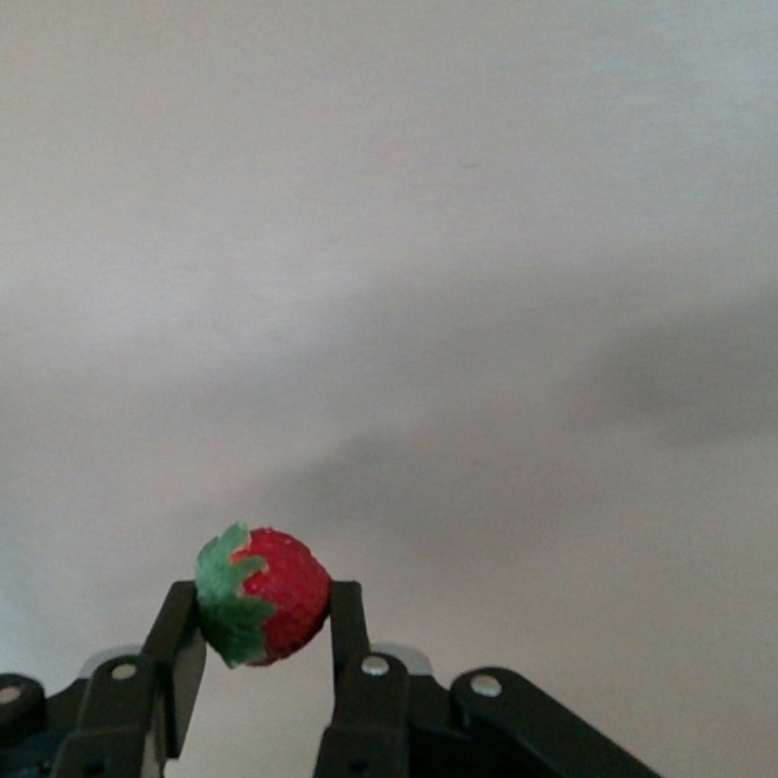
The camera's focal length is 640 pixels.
Determine the physical width of the strawberry.
3.0 cm.
